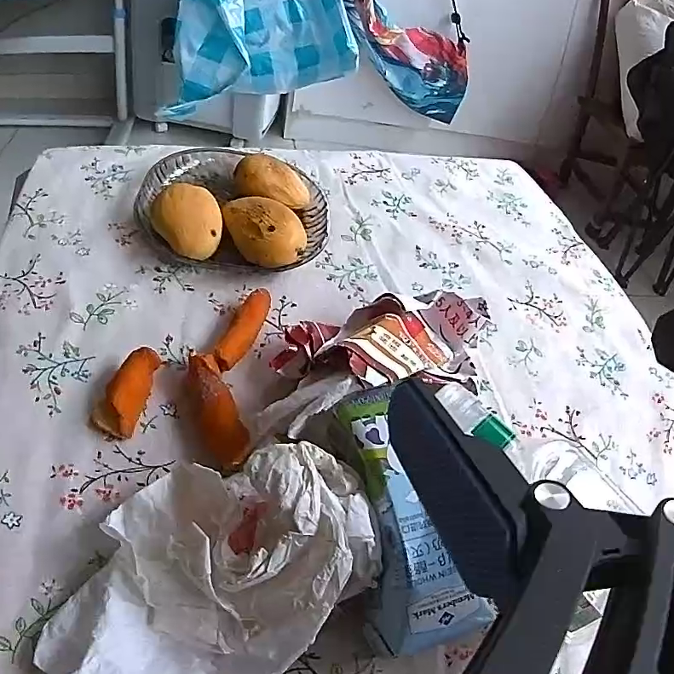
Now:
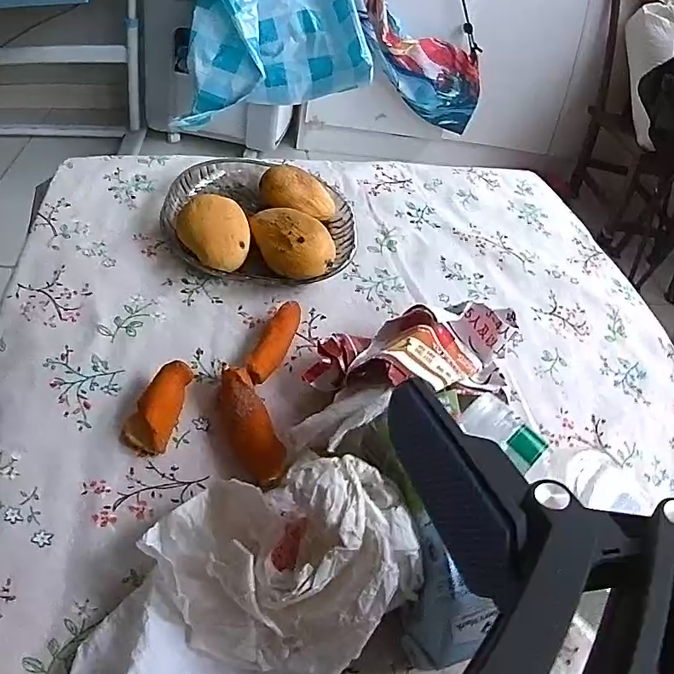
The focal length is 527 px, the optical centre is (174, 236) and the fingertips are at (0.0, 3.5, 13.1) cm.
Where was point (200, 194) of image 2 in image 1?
[174, 183]
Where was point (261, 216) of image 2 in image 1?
[234, 204]
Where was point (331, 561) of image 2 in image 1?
[286, 546]
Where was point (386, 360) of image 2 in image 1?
[348, 348]
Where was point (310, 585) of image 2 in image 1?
[264, 569]
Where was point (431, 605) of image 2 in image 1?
[389, 593]
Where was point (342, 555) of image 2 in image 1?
[296, 540]
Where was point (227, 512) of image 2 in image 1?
[188, 496]
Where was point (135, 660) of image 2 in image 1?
[96, 639]
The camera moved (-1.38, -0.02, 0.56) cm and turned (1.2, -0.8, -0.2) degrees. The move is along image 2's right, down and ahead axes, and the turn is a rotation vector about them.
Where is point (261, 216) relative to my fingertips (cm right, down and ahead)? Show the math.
Match in image 1: (234, 204)
Lens distortion: small
Without the rotation = (234, 204) rotated by (-1.2, 0.8, 0.2) degrees = (241, 215)
Shift in x = 241 - 261 = -20 px
Pixels from centre = 241 - 174 = 67 px
Depth = (focal length * move right - pixels from centre * move ahead) / shift = (527 * (-1.38) - 67 * 0.56) / (-20) = (-727.26 - 37.52) / (-20) = -764.78 / (-20) = 38.2 cm
Right of the camera = (x - centre x) * depth / focal length = (261 - 174) * 38.2 / 527 = 6.3 cm
Down from the camera = (y - centre y) * depth / focal length = (216 - 236) * 38.2 / 527 = -1.4 cm
Offset = (right, down, depth) - fingertips = (6.3, -1.4, 38.2) - (0.0, 3.5, 13.1) = (6.3, -4.9, 25.1) cm
Between the fingers? no
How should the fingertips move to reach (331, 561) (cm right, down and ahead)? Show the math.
Match in image 1: (286, 546)
Lens distortion: too large to triangulate
Estimated depth ≈ 15.8 cm
Right of the camera ≈ 5.7 cm
Down from the camera ≈ 11.8 cm
Offset = (right, down, depth) - fingertips = (5.7, 11.8, 15.8) - (0.0, 3.5, 13.1) = (5.7, 8.3, 2.7) cm
Between the fingers? no
